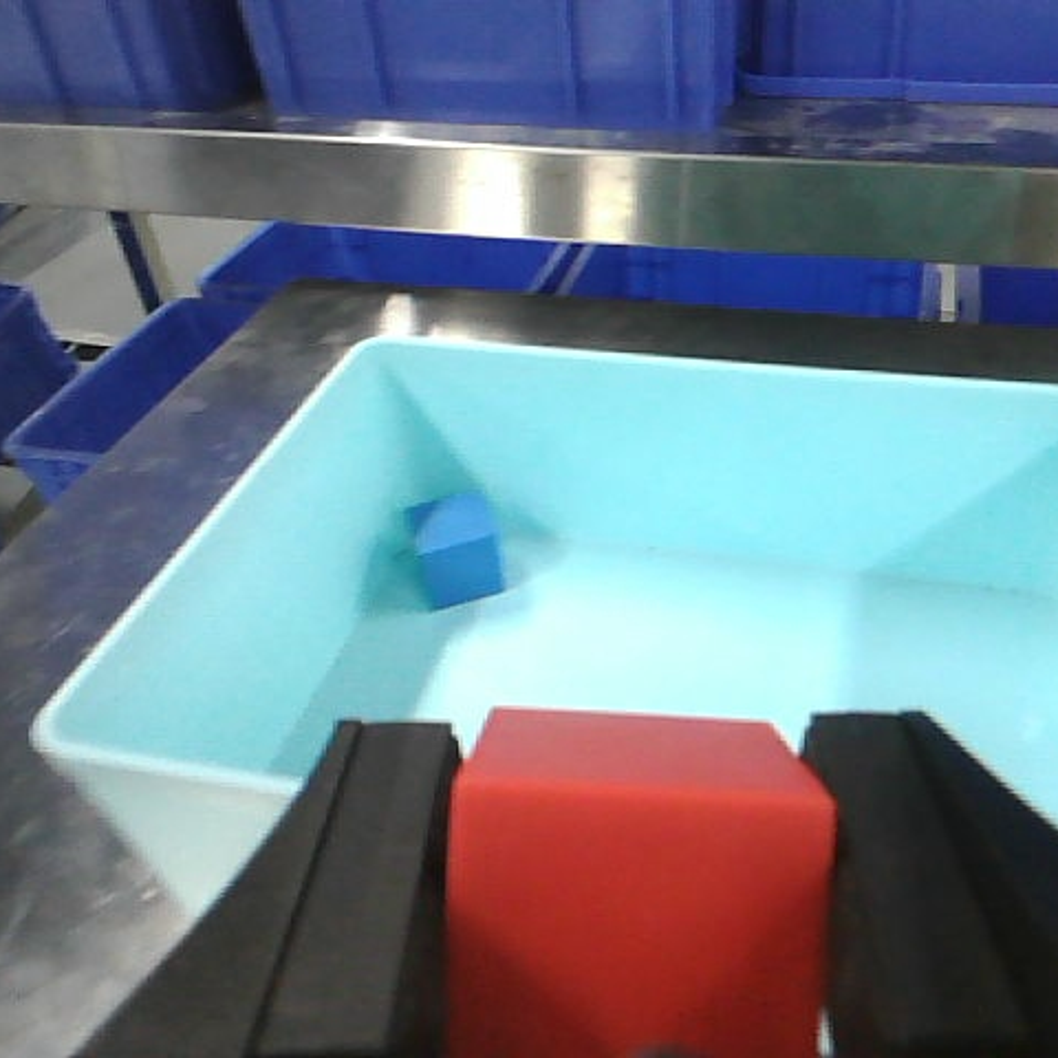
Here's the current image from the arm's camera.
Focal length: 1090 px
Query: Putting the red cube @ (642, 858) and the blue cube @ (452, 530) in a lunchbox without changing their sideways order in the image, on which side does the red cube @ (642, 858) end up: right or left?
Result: right
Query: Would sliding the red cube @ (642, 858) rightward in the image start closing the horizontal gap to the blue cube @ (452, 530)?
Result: no
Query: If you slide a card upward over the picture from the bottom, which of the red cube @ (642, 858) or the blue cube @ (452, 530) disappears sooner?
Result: the red cube
